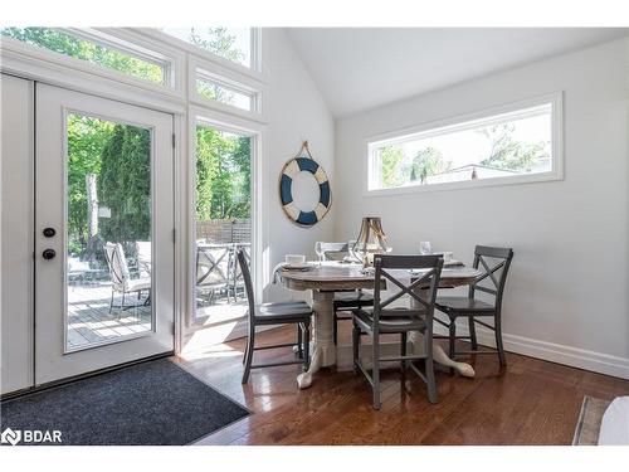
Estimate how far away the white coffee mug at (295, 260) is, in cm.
262.7
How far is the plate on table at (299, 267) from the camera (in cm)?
253.8
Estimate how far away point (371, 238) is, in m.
2.53
